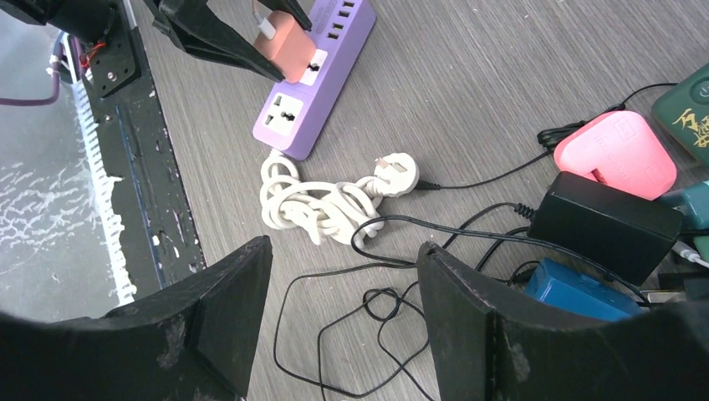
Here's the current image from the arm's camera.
I'm curious, is the black adapter wider than 3 centimetres?
[a] No [b] Yes
[b] Yes
With respect to the blue socket block at 562,287, what is the relative position of the black adapter at 614,225 along the camera's left/right, up/down and forward/back axes?
[a] 3.0 centimetres to the right; 3.6 centimetres down; 0.0 centimetres back [b] 3.0 centimetres to the left; 3.6 centimetres down; 0.0 centimetres back [c] 3.0 centimetres to the right; 3.6 centimetres up; 0.0 centimetres back [d] 3.0 centimetres to the left; 3.6 centimetres up; 0.0 centimetres back
[c] 3.0 centimetres to the right; 3.6 centimetres up; 0.0 centimetres back
